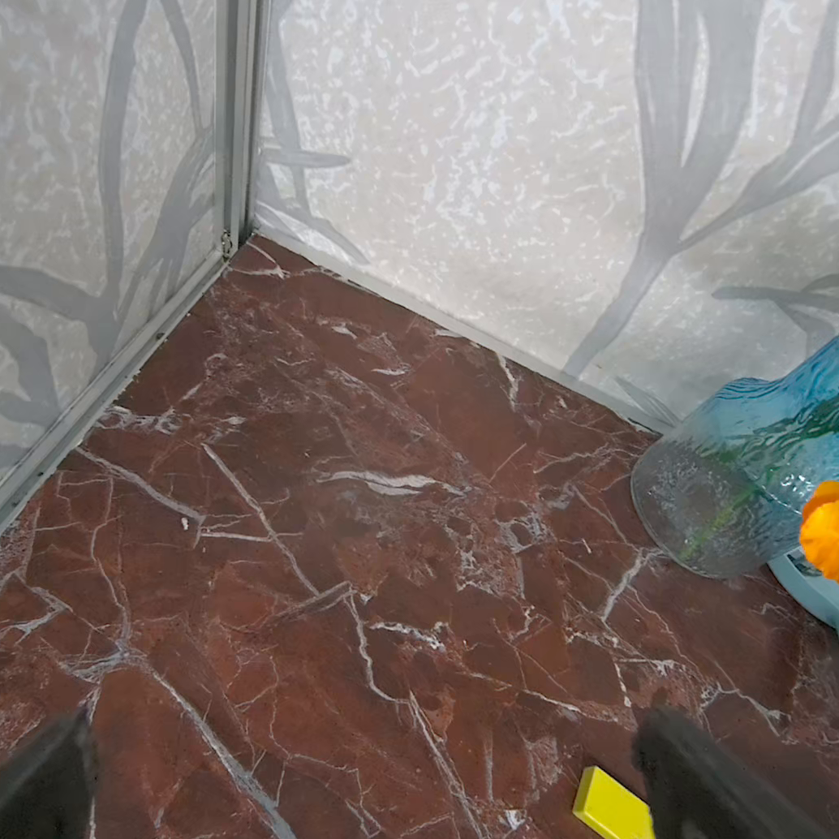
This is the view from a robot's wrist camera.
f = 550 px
the yellow block forward distance from tips along the tool axis = 14.6 cm
wrist-cam end effector alignment to the yellow block = Right: 15.6 cm; down: 27.3 cm
